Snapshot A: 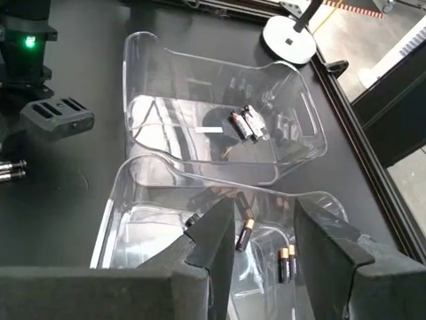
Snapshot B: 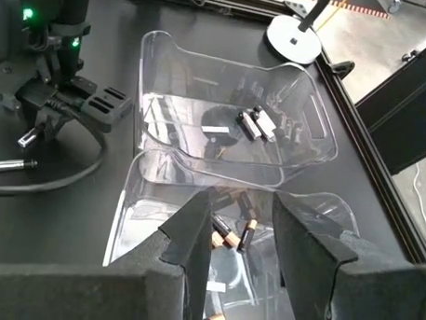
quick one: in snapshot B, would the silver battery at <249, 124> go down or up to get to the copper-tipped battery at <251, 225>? down
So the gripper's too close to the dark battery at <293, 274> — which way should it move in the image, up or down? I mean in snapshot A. up
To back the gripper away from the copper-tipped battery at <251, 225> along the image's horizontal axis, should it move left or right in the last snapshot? left
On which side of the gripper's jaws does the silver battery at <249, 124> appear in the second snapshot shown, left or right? right
